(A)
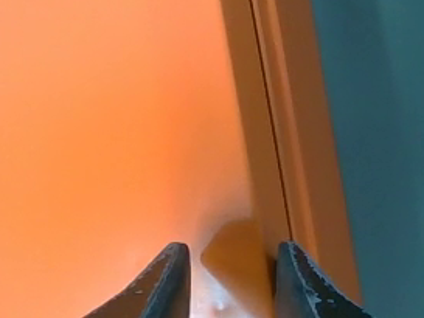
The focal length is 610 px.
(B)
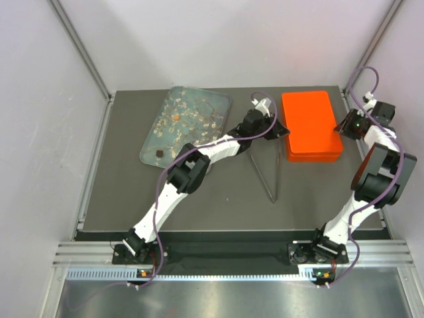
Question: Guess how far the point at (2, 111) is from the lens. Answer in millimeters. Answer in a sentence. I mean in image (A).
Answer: Measured from the camera, the point at (2, 111) is 181 mm away.

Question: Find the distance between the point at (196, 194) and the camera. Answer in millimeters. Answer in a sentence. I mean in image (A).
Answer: The distance from the camera to the point at (196, 194) is 152 mm.

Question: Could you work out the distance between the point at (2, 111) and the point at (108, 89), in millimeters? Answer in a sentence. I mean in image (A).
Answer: The point at (2, 111) and the point at (108, 89) sit about 38 mm from each other.

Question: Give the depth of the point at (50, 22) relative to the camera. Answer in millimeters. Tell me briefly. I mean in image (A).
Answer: The scene depth at the point at (50, 22) is 171 mm.

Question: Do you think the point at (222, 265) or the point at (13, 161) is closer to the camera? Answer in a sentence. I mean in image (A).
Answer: For the point at (222, 265) versus the point at (13, 161), closer to the camera is the point at (222, 265).

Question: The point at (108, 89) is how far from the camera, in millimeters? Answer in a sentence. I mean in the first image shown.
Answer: The picture puts the point at (108, 89) at a depth of 163 mm.

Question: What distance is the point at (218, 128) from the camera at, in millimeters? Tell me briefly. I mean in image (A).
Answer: The point at (218, 128) sits 148 mm from the camera.

